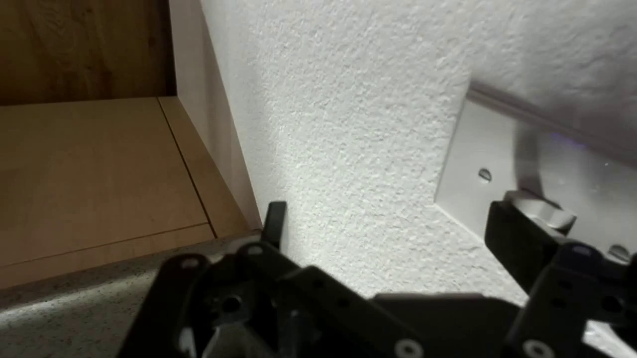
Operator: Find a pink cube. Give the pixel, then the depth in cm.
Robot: There isn't a pink cube in this view.
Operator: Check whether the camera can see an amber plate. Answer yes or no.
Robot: No.
